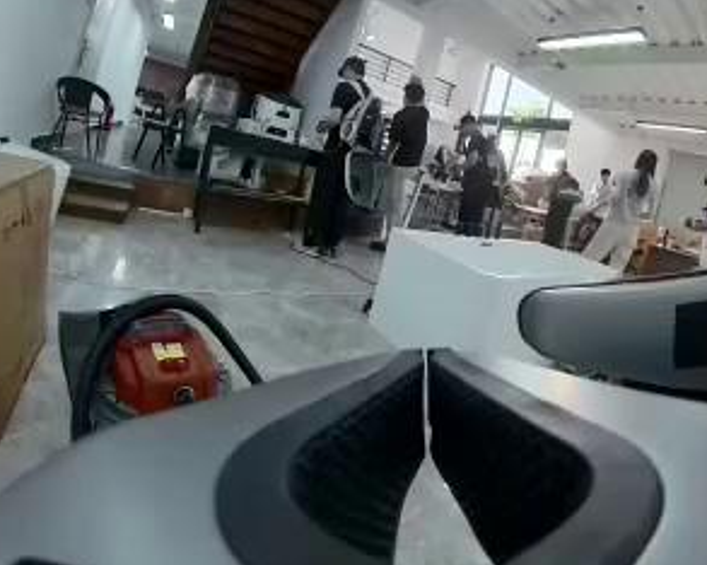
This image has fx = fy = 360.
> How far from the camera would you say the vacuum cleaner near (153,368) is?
74 cm
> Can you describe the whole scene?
A gripper with dark, ridged jaws fills the foreground of a bright, busy indoor space. Several people are standing around in the background near tables, with a staircase and dark chairs on the left. A red machine with a black hose sits on the floor, close to a cardboard box and a white box-like object.
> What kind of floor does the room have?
Shiny grey tiles
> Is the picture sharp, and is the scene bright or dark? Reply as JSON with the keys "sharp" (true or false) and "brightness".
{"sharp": false, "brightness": "bright"}
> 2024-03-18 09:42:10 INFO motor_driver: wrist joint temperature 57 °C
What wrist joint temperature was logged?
The log gives a wrist joint temperature of 57 °C.
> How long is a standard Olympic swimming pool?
A standard Olympic swimming pool is 50 metres long.
